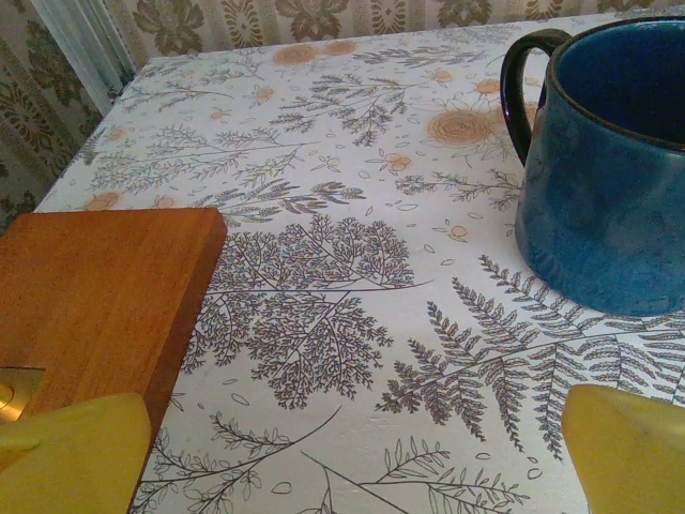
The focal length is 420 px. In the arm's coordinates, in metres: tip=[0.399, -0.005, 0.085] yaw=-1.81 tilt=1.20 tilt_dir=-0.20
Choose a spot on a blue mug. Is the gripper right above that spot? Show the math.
Blue mug: pixel (610, 171)
Going straight down, the gripper lands at: (374, 489)
Gap right in the picture: about 0.080 m
Gap up in the picture: about 0.067 m
Picture right, in the arm's axes = (cos(yaw), sin(yaw)) = (cos(-1.81), sin(-1.81)) = (-0.237, -0.972)
Picture up, in the arm's axes = (-sin(yaw), cos(yaw)) = (0.972, -0.237)
Move = gap right * picture right + gap up * picture up = 0.080 * (-0.237, -0.972) + 0.067 * (0.972, -0.237) = (0.046, -0.094) m
Goal = tip + move = (0.399, -0.005) + (0.046, -0.094) = (0.445, -0.099) m
Distance to move = sqrt(0.046^2 + (-0.094)^2) = 0.105 m
Lined up (within 0.02 m)? 0.105 >= 0.02, so no
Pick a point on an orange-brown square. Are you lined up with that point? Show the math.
Orange-brown square: pixel (97, 296)
Going straight down, the gripper lands at: (374, 489)
Gap right in the picture: about -0.124 m
Gap up in the picture: about 0.080 m
Picture right, in the arm's axes = (cos(yaw), sin(yaw)) = (cos(-1.81), sin(-1.81)) = (-0.237, -0.972)
Picture up, in the arm's axes = (-sin(yaw), cos(yaw)) = (0.972, -0.237)
Move = gap right * picture right + gap up * picture up = -0.124 * (-0.237, -0.972) + 0.080 * (0.972, -0.237) = (0.107, 0.102) m
Goal = tip + move = (0.399, -0.005) + (0.107, 0.102) = (0.506, 0.097) m
Distance to move = sqrt(0.107^2 + 0.102^2) = 0.148 m
Lined up (within 0.02 m)? 0.148 >= 0.02, so no
